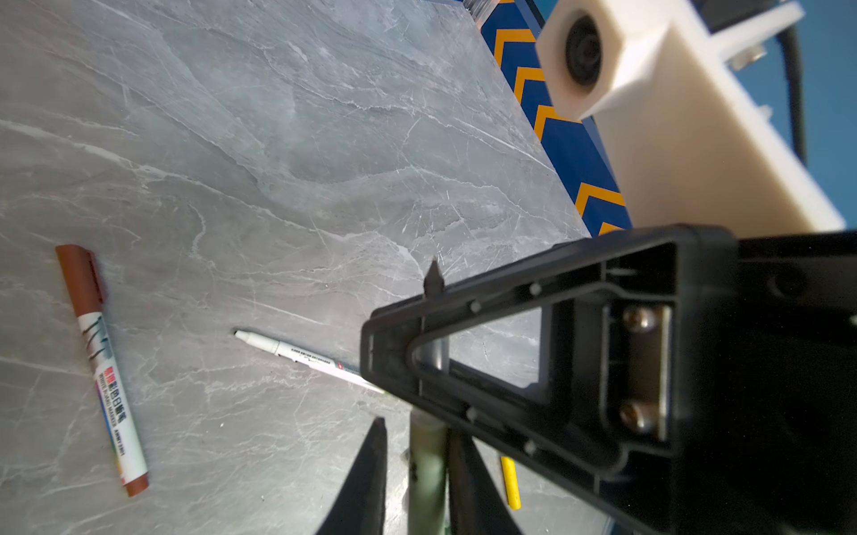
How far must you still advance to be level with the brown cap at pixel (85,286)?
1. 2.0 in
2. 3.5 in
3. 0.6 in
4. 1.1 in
2
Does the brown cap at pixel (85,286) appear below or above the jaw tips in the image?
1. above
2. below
1
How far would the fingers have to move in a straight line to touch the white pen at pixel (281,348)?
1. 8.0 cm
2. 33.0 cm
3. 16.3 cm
3
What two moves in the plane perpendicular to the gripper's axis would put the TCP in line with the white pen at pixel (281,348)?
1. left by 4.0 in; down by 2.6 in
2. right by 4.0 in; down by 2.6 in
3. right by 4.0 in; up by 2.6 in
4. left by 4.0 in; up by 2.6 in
1
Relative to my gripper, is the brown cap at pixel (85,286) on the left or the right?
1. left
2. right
1
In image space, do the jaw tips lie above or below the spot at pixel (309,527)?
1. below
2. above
2
